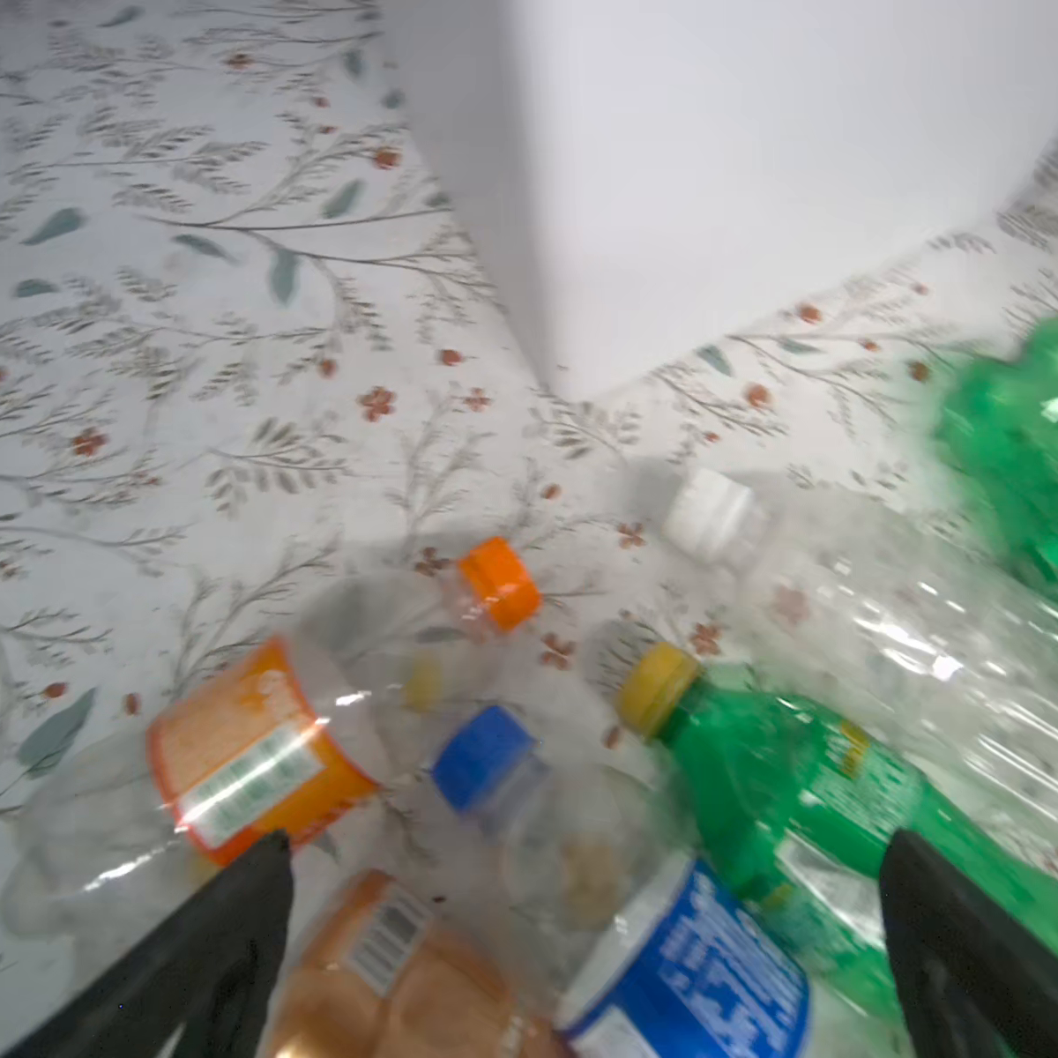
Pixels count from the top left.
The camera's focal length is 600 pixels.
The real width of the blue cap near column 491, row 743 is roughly 19 millimeters.
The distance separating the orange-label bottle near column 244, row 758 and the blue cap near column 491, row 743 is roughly 67 millimeters.
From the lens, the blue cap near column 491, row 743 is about 179 millimeters away.
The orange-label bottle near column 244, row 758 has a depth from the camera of 161 millimeters.
